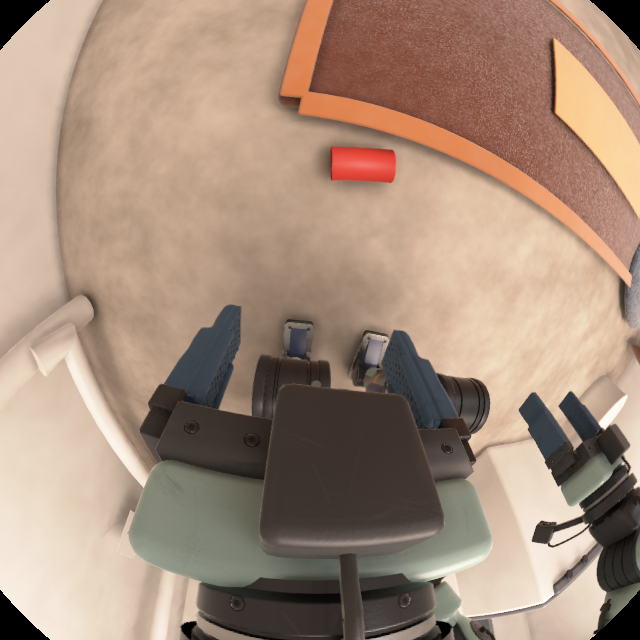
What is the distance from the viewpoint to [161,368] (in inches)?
28.29

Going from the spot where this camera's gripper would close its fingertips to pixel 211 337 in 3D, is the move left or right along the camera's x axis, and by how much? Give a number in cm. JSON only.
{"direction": "left", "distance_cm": 4.9}

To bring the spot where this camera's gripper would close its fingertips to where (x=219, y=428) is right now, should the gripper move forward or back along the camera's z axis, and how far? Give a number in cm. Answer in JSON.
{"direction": "back", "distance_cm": 9.5}

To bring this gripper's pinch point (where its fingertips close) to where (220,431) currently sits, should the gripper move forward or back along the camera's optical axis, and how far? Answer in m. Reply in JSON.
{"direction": "back", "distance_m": 0.096}

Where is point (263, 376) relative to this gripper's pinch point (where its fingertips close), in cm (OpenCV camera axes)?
(-5.3, 4.5, 8.2)

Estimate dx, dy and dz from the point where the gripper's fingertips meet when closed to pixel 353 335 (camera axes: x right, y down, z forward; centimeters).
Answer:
(9.1, 3.0, 50.0)

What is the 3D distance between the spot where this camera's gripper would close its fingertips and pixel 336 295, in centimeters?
45.1

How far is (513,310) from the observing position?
624 millimetres

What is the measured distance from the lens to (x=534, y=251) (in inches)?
20.82

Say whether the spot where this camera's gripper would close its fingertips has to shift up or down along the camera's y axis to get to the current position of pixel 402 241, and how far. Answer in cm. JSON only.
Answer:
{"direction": "up", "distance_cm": 18.9}

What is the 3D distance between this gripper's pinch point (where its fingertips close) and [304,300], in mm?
454

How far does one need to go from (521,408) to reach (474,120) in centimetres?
53.1

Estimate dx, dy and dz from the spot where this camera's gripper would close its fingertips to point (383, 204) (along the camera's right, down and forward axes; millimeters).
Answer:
(140, -260, 337)

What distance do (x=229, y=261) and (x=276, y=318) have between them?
0.18 m

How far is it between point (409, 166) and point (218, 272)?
1.643 ft

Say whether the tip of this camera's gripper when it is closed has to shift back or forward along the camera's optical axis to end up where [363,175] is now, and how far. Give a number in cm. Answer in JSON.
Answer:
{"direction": "forward", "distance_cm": 25.6}

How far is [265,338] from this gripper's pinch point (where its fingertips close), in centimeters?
52.3

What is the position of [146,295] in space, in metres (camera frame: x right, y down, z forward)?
(-0.486, -0.069, 0.589)

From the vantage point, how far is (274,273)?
572 mm

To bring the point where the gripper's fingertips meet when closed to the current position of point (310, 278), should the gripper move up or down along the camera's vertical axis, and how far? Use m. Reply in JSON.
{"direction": "up", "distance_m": 0.107}
